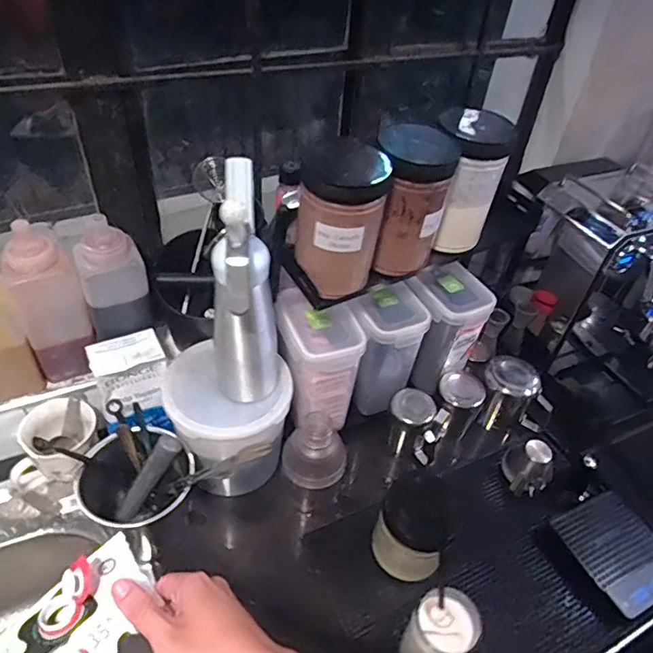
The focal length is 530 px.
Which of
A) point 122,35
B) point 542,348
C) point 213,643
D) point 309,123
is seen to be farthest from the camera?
point 542,348

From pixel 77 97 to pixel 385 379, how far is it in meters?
0.582

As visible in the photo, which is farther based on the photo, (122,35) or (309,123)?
(309,123)

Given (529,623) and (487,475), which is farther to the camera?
(487,475)

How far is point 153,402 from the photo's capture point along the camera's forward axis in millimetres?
749

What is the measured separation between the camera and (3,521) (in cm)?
74.1

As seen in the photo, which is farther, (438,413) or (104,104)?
(438,413)

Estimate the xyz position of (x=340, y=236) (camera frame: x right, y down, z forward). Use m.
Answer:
(0.015, -0.100, 0.585)

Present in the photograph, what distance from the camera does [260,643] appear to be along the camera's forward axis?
0.396 m

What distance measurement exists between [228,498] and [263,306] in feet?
1.079

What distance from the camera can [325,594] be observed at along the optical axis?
69.4cm

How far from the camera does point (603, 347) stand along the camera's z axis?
102.6 cm

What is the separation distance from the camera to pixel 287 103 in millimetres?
790

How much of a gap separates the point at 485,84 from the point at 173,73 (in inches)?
25.60

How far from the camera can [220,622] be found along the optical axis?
1.312 feet

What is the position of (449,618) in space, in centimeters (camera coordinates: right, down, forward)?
(13.6, 32.1, 58.2)

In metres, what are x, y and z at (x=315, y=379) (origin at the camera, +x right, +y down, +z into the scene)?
(-0.016, 0.073, 0.733)

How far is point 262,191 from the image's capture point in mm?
786

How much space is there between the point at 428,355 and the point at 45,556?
2.102ft

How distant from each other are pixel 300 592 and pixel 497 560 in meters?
0.287

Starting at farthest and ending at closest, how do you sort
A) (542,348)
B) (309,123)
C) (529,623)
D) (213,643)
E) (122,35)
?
(542,348)
(309,123)
(529,623)
(122,35)
(213,643)

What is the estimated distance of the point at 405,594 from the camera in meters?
0.694

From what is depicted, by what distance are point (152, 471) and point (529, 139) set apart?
0.909 meters
